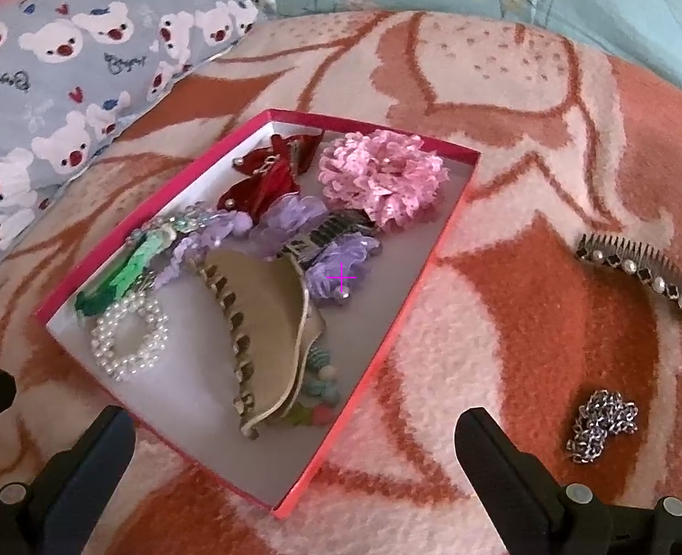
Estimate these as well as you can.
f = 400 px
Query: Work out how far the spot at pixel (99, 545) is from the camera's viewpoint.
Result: 0.136m.
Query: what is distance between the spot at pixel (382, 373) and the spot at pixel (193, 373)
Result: 0.105m.
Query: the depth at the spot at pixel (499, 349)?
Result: 0.218m.
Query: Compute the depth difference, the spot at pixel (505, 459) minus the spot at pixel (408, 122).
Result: -0.291m.
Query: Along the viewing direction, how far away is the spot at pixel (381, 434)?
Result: 0.186m.
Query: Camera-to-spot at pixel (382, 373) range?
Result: 0.209m.
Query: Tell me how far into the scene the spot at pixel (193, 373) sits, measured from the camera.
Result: 0.208m.
